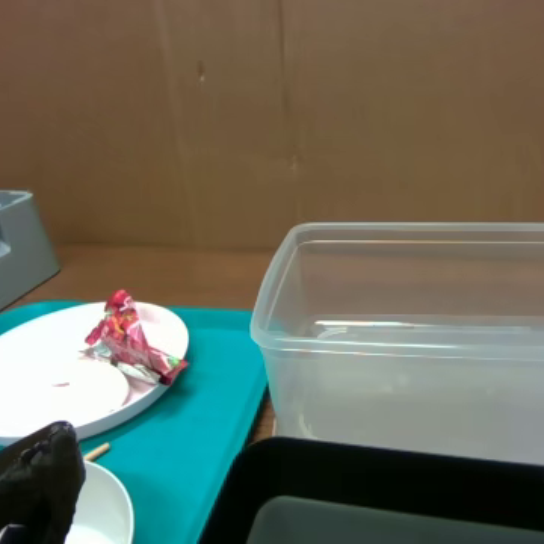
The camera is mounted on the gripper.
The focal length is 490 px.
Q1. To centre the teal tray near column 177, row 443 in a zoomed-in view, which direction should the view window pan, left or right?
A) left B) right
A1. A

Q2. Imagine arms parked at each side of the frame. Which arm, left or right, would need to stretch more to reach the teal tray near column 177, row 443?
A) left B) right
A2. B

Q3. Which way, right or left, should you tell someone standing in front of the camera and facing it to turn so the smooth white plate near column 26, row 384 is straight ahead?
A) right B) left
A3. A

